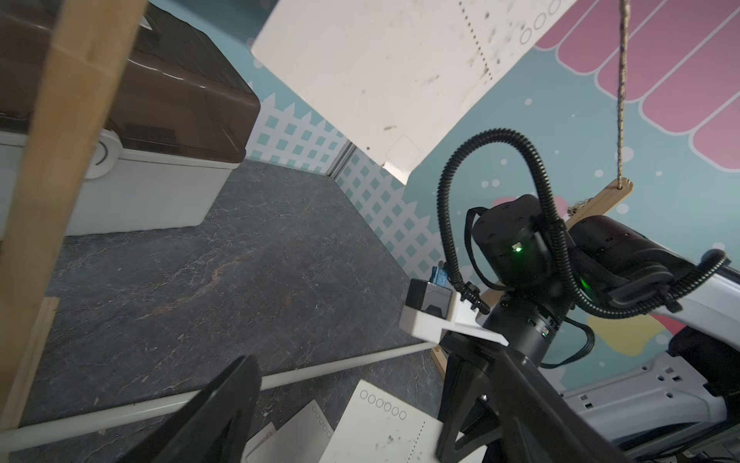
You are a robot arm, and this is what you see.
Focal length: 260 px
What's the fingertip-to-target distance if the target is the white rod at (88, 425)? ~27.5 cm
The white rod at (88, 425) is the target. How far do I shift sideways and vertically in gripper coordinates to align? 23.0 cm left, 14.1 cm down
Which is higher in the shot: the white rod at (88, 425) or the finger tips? the finger tips
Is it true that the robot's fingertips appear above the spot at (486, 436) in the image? yes
